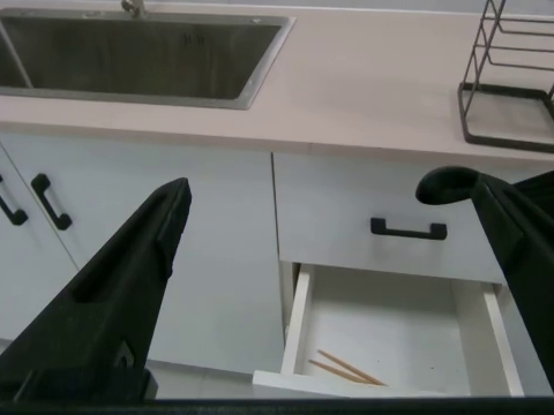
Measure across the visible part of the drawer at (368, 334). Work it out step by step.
Actual size ≈ 31.5 cm
Opposite edges: (289, 327), (509, 349)
Size in the image = √((509 − 289)² + (349 − 327)²) = 221 px
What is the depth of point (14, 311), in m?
0.799
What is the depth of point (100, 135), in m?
0.451
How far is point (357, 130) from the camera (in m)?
0.444
